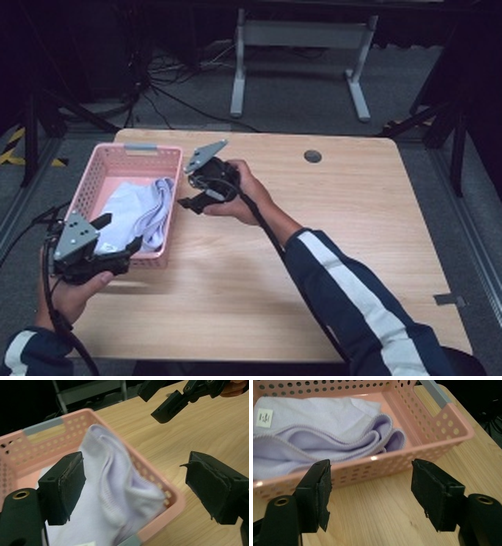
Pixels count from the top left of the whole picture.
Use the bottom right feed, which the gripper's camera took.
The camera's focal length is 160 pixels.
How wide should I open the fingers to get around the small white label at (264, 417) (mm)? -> 20 millimeters.
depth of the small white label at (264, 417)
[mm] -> 224 millimeters.
